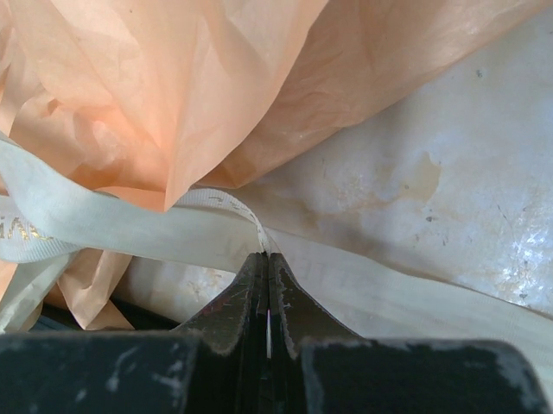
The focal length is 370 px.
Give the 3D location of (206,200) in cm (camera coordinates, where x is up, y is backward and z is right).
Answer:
(0.2, -14.3, -2.7)

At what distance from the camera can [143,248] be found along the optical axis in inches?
5.67

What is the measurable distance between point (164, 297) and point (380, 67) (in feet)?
0.540

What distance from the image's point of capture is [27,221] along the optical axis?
0.451 ft

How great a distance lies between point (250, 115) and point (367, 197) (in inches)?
3.06

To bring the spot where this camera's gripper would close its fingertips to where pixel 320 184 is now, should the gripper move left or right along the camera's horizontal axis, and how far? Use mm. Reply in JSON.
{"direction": "right", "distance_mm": 24}

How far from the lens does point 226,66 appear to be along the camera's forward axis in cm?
10.9

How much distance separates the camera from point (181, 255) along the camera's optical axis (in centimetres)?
15.1

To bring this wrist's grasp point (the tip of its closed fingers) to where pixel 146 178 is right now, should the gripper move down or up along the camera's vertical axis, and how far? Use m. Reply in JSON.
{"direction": "up", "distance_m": 0.032}

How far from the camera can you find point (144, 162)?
138 millimetres

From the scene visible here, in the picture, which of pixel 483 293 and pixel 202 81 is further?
pixel 483 293

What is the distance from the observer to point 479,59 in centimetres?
14.7

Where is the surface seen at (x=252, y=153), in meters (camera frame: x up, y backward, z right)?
(0.024, -0.167, -0.011)

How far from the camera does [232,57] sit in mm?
108

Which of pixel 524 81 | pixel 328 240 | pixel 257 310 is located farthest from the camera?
pixel 328 240

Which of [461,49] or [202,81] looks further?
[461,49]

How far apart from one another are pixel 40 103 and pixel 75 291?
87 millimetres

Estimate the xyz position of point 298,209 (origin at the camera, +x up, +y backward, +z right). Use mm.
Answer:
(-1, -180, 11)

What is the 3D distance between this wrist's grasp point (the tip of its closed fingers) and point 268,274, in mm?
31

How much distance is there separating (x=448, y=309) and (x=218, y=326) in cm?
12.0

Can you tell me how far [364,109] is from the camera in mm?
156

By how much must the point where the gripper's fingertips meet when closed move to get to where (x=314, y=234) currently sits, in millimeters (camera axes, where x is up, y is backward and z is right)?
(9, -30, 21)

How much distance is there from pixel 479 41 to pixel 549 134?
4.5 centimetres

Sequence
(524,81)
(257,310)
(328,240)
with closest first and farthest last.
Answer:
(257,310)
(524,81)
(328,240)

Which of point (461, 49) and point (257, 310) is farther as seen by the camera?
point (461, 49)

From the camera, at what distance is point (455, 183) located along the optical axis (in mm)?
154

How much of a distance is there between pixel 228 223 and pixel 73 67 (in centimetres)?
8.2
